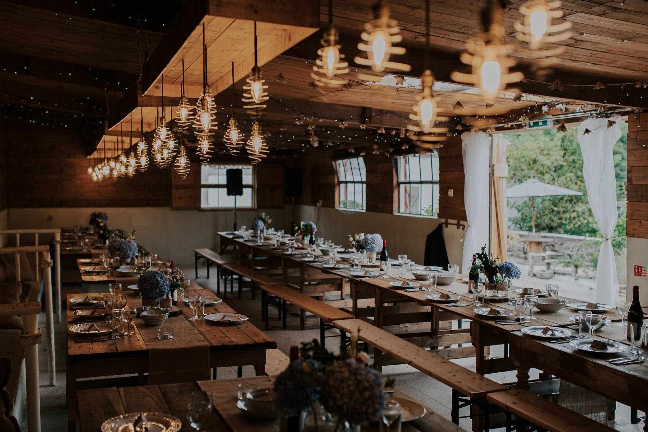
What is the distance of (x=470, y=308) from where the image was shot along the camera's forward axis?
15.0 feet

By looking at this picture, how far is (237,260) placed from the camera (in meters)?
12.8

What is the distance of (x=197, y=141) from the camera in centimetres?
1314

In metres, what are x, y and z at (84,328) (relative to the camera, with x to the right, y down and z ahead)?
(-1.53, 0.72, 3.68)

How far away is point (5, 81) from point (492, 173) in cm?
760

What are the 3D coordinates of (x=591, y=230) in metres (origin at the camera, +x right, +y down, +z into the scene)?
(7.88, 0.44, 17.00)

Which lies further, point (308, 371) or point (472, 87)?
point (472, 87)

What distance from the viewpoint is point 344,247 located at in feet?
40.5

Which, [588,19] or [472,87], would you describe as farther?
[472,87]

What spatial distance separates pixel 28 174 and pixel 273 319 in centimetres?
832

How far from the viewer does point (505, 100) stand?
24.2 ft

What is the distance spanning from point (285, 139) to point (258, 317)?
5400mm

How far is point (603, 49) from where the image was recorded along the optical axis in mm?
4762

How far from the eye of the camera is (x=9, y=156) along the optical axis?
515 inches

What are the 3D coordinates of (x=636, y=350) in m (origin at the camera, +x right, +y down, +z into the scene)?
(1.77, 0.76, 3.28)

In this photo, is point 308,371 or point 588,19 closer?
point 308,371

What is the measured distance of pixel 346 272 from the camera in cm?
649

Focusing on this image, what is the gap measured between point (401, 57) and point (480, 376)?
9.04 feet

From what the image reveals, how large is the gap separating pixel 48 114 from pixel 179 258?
180 inches

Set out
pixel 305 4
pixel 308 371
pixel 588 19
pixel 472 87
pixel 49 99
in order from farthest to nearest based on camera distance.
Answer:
1. pixel 49 99
2. pixel 472 87
3. pixel 588 19
4. pixel 305 4
5. pixel 308 371

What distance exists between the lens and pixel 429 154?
10125 millimetres

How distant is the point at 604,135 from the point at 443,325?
115 inches

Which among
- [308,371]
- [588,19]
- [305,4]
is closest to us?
[308,371]
